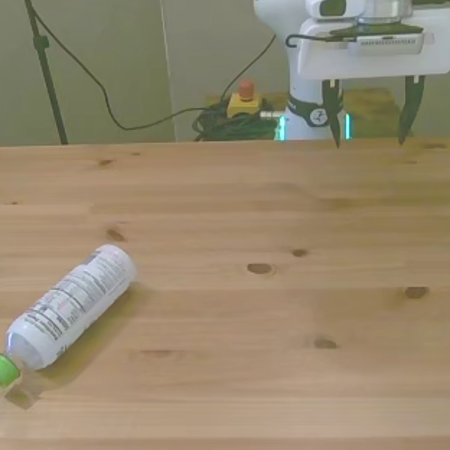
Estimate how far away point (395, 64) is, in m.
0.706
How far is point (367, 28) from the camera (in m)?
0.678
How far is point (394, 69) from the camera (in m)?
0.709
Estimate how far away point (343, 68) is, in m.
0.710
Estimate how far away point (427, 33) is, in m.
0.691
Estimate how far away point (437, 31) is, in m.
0.686
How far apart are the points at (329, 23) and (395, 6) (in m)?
0.078
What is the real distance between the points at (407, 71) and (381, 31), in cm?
6.9
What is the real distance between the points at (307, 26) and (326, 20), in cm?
2.6
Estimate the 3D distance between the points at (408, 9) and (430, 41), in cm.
5.7
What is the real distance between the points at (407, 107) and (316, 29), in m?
0.165
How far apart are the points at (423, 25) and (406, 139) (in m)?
0.153
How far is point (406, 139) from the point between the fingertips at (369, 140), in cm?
4.7
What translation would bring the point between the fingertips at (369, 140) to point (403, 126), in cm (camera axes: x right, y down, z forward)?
3.9, -1.8, -2.1
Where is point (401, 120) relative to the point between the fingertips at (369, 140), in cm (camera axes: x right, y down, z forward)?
3.9, -2.6, -1.5
